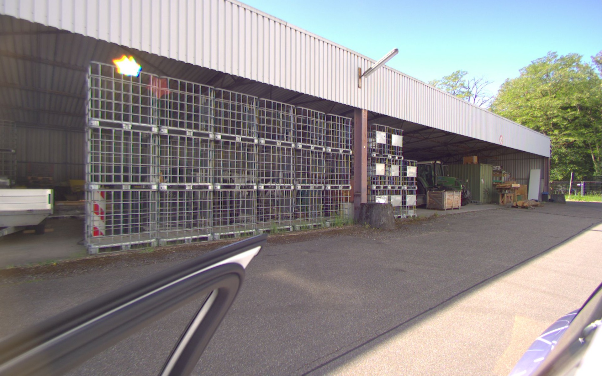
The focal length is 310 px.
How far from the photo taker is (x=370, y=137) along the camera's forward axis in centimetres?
1293

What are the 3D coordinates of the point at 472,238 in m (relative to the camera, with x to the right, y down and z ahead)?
(4.63, 1.38, 8.20)

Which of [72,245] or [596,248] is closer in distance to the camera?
[72,245]

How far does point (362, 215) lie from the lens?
33.8 feet

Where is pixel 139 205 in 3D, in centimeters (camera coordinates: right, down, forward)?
(-386, 49, 762)

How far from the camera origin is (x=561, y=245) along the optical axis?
7546mm

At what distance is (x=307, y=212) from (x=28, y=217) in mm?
6370

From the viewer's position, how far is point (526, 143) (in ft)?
74.6

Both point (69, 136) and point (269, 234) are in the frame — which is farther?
point (69, 136)

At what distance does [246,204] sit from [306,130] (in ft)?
12.2

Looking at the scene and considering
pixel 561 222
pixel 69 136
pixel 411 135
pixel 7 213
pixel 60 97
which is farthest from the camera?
pixel 411 135

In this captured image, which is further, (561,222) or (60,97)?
(60,97)

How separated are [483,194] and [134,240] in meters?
23.4

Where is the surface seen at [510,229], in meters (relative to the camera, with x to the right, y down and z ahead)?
(6.74, 1.38, 9.84)

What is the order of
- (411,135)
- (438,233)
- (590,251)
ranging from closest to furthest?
(590,251) → (438,233) → (411,135)

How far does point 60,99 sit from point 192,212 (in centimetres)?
977

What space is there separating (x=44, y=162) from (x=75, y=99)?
18.3ft

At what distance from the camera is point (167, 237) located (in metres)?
6.57

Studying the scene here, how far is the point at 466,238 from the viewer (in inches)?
319

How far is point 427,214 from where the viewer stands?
13348mm

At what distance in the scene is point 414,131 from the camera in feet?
73.8

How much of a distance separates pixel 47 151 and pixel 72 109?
12.8ft

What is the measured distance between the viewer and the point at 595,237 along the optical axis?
8.77 metres
